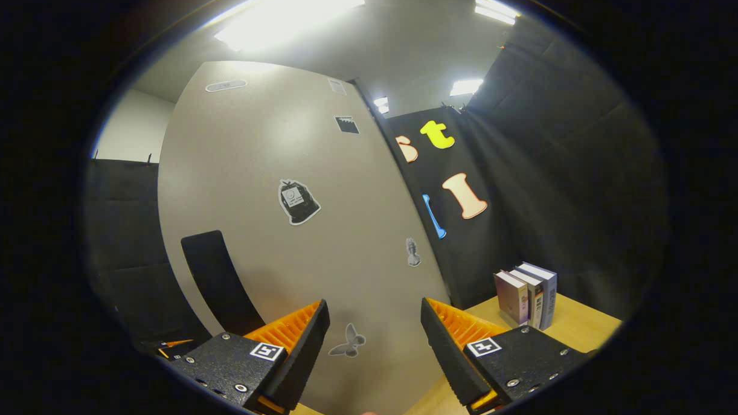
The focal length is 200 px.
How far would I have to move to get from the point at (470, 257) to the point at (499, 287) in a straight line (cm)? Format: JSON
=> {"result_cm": 39.0}
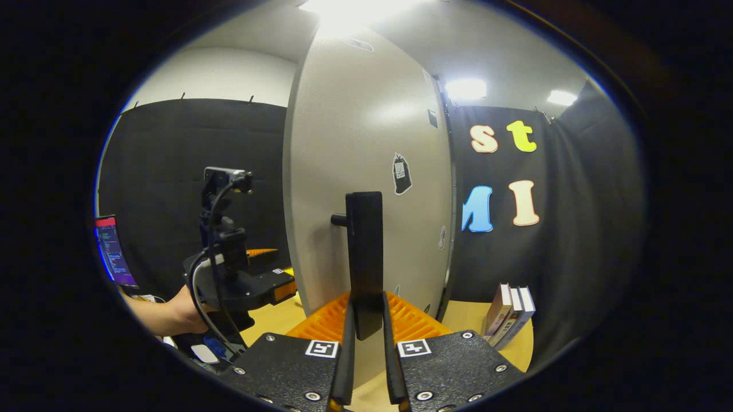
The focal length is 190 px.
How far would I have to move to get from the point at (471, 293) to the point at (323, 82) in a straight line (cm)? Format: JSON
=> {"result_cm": 105.2}
